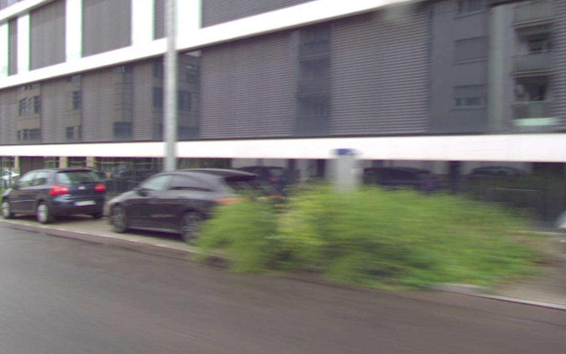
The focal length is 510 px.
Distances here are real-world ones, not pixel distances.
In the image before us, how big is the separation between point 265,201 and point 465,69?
5845 mm

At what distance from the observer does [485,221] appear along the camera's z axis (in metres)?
7.67

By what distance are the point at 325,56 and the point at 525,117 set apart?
5246mm

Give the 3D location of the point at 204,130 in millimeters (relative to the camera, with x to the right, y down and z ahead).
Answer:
(-2609, -1508, 16883)

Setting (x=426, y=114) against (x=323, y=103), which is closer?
(x=426, y=114)

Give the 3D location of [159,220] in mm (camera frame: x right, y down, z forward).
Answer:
(-2498, 853, 10333)

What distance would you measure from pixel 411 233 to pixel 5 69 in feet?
90.7

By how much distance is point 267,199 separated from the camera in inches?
307

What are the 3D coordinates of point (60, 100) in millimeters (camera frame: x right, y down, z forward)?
(-10381, -3461, 23518)

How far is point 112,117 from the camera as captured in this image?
2061cm

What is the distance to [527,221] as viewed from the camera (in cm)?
764

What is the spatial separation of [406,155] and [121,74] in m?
12.9

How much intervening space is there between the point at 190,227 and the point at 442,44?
6857 mm

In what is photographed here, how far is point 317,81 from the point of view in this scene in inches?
542

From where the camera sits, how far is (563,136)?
9687 millimetres

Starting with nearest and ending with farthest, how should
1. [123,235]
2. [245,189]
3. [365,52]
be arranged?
1. [245,189]
2. [123,235]
3. [365,52]

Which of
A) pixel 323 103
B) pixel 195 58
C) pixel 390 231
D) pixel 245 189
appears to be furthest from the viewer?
pixel 195 58

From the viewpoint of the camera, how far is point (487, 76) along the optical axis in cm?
1087

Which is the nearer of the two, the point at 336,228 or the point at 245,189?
the point at 336,228

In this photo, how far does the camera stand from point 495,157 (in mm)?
10494

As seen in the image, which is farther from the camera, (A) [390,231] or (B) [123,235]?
(B) [123,235]

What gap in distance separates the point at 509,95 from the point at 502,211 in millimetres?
3678

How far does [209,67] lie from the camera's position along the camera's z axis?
54.6ft
